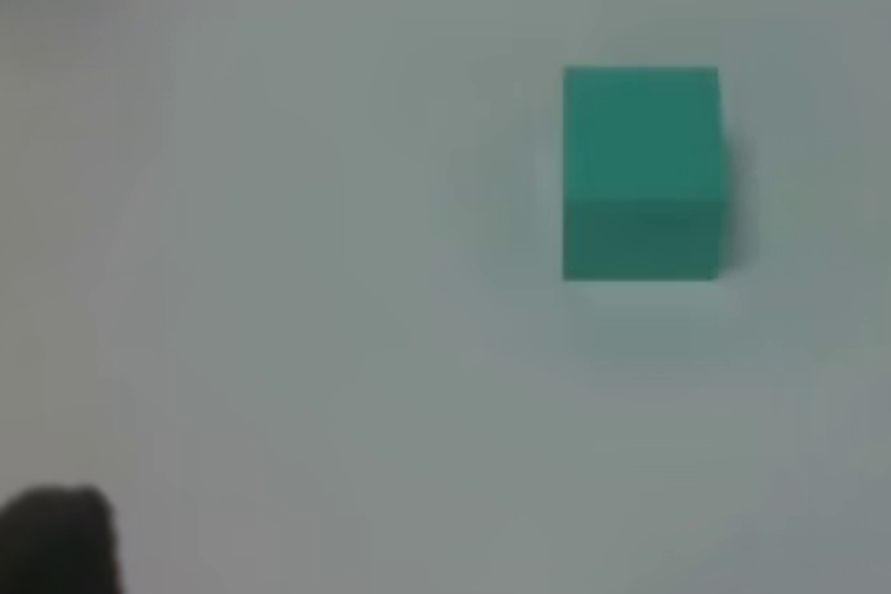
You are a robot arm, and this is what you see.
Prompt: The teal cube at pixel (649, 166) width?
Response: Probably around 4.1 centimeters.

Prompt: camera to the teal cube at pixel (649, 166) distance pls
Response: The camera is 38.6 centimeters from the teal cube at pixel (649, 166).

